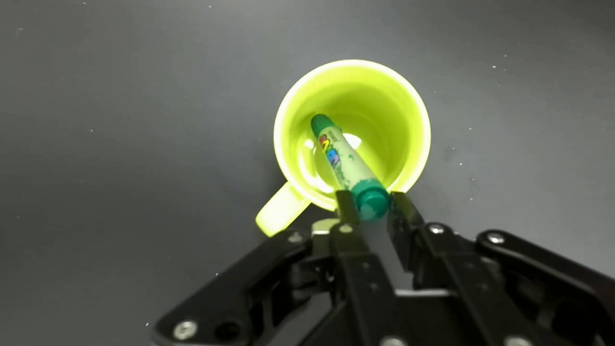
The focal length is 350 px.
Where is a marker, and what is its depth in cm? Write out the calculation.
Location: (347, 160)
Opposite edges: (334, 174), (361, 158)
Span in pixels = √((361 - 334)² + (174 - 158)²) = 31 px
Real span ≈ 1.8 cm
Distance from the camera = focal length · real span / span in pixels = 350 · 1.8 / 31 = 20.3 cm
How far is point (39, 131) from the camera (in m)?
0.300
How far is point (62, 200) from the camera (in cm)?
29.6
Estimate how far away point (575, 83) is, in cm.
28.6
